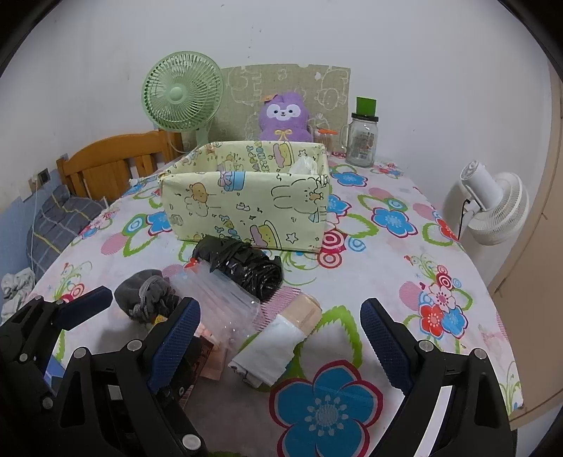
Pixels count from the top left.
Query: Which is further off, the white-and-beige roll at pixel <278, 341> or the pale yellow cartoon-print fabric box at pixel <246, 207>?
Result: the pale yellow cartoon-print fabric box
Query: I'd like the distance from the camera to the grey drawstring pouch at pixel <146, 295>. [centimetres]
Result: 16.0 cm
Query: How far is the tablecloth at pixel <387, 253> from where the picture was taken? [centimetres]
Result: 25.3 cm
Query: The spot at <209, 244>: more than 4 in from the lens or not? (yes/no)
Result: yes
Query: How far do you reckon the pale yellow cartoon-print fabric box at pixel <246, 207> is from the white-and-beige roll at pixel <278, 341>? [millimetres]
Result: 136 mm
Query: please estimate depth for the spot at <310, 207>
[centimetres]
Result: 21.6 cm
